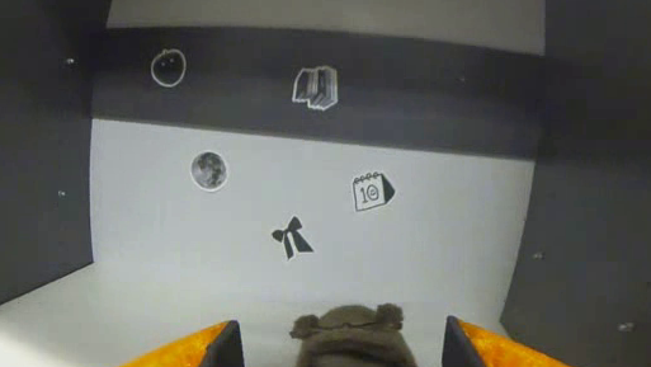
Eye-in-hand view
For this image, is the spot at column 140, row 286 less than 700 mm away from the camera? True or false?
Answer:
true
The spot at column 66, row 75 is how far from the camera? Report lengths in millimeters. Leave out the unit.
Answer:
349
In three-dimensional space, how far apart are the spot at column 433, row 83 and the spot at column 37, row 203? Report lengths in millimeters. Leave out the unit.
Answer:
423
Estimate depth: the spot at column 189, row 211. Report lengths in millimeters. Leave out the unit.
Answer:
420
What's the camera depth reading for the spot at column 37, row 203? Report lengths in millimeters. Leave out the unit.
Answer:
335
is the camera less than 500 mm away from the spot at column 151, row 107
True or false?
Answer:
true
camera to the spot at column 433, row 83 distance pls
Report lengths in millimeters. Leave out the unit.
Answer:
375
